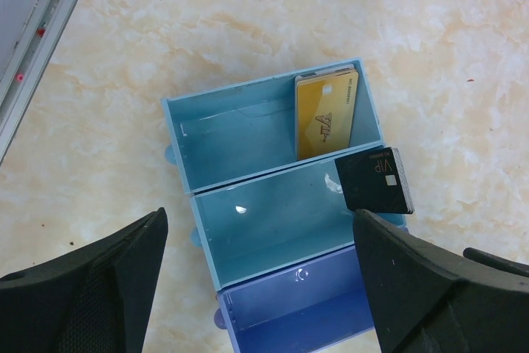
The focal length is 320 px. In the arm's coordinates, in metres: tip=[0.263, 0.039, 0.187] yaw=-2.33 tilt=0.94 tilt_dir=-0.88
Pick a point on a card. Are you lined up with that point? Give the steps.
Card: pixel (326, 91)
Going straight down, the gripper lands at: (232, 206)
Offset right in the image ≈ 0.073 m
Offset up in the image ≈ 0.098 m
Image right, in the arm's axes = (cos(yaw), sin(yaw)) = (cos(-2.33), sin(-2.33)) = (-0.688, -0.725)
Image up, in the arm's axes = (-sin(yaw), cos(yaw)) = (0.725, -0.688)
Move = offset right * image right + offset up * image up = 0.073 * (-0.688, -0.725) + 0.098 * (0.725, -0.688) = (0.021, -0.120) m
New position = tip + move = (0.263, 0.039) + (0.021, -0.120) = (0.284, -0.081) m
Distance to move = sqrt(0.021^2 + (-0.120)^2) = 0.122 m
Lined up (within 0.02 m)? 0.122 >= 0.02, so no
